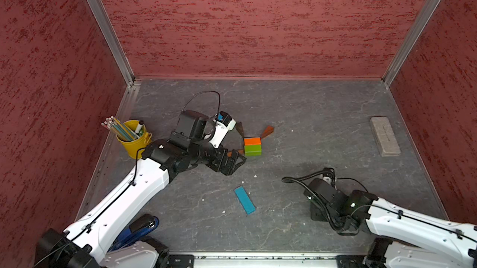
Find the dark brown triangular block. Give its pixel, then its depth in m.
(240, 129), 1.035 m
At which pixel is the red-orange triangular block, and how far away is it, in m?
(269, 129), 1.038 m
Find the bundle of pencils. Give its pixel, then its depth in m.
(122, 130), 0.891 m
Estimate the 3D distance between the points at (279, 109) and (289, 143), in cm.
16.9
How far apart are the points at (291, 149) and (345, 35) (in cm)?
50.6
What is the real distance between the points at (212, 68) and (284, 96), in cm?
34.5
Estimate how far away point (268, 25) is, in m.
1.04
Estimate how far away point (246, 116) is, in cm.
110.2
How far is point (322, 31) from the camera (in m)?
1.06
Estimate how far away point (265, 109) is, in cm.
113.0
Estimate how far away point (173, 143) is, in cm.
60.8
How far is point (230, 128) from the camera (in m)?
0.72
